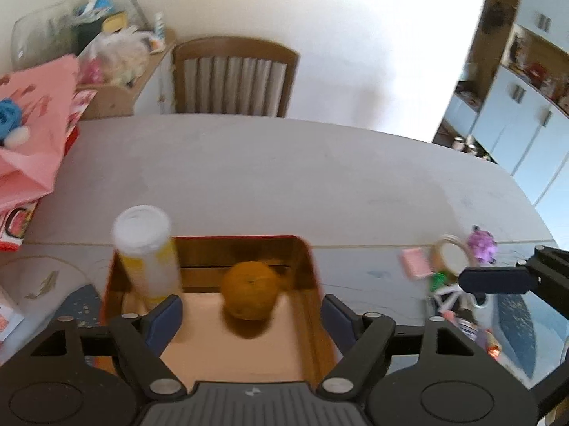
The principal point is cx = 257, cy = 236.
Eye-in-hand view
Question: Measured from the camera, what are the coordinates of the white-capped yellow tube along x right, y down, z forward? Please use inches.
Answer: (-2.9, 0.7, 7.8)

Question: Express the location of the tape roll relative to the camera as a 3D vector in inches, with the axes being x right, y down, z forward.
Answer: (10.8, 1.4, 13.3)

